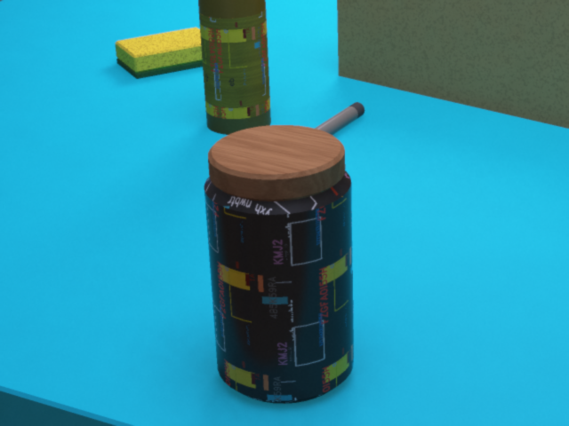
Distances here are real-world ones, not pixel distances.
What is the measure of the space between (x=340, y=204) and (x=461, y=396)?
0.133 meters

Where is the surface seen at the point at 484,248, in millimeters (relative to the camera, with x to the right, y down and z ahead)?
(138, 25, 810)

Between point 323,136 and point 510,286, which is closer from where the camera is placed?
point 323,136

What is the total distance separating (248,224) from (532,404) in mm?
187

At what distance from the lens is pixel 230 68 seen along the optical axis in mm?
994

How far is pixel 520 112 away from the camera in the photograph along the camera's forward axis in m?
1.030

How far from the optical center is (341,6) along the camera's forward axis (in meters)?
1.119

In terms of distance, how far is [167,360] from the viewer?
2.283 feet

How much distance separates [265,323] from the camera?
0.623 metres

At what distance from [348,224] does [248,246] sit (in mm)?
57

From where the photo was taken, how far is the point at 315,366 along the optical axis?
0.638 metres

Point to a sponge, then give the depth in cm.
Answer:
(160, 52), 116.7 cm

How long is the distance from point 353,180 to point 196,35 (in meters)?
0.359

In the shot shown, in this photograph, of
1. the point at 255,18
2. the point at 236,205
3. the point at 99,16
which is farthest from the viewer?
the point at 99,16

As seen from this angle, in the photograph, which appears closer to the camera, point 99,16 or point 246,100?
point 246,100

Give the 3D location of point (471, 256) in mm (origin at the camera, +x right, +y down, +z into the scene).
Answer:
(127, 29, 801)

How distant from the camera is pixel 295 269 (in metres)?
0.609

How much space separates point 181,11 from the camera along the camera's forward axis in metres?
1.386
